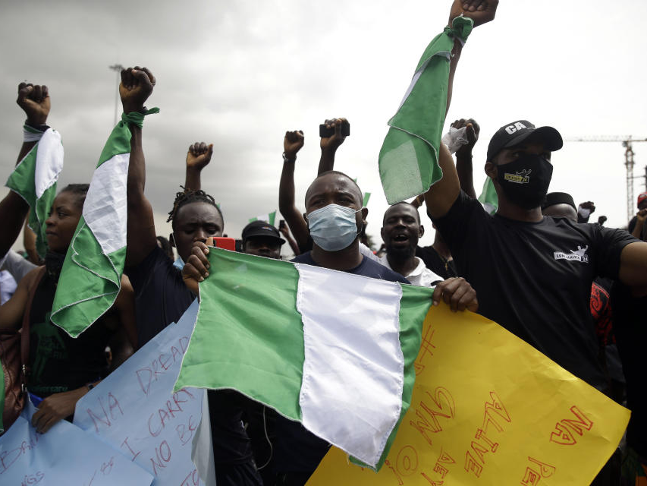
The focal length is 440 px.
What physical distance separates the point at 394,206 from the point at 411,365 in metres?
2.56

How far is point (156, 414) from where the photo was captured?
88.9 inches

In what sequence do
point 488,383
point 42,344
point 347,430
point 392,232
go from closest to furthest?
1. point 347,430
2. point 488,383
3. point 42,344
4. point 392,232

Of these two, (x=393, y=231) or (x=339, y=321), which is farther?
(x=393, y=231)

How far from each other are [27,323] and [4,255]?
694mm

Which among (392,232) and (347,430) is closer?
(347,430)

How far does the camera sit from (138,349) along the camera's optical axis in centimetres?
249

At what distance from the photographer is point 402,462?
2.00m

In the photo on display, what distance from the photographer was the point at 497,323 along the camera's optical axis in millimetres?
2177

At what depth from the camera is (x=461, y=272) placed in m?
2.37

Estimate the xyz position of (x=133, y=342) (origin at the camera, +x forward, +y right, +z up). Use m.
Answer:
(2.75, -1.17, -0.61)

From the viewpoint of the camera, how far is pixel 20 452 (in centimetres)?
235

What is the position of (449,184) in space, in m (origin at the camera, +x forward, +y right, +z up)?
(2.32, 0.67, 0.31)

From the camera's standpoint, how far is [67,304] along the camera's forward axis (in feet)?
7.33

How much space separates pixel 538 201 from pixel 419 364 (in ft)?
3.67

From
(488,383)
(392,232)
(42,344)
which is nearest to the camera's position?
(488,383)

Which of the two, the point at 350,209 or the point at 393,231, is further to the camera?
the point at 393,231

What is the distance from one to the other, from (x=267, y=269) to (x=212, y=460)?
96 centimetres

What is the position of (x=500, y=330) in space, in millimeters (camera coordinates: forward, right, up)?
(2070, 836, -414)

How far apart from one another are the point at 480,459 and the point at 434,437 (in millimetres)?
211

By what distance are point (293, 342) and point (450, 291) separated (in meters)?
0.80

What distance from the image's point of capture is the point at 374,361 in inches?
76.6

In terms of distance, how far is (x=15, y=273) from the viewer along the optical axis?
18.1ft
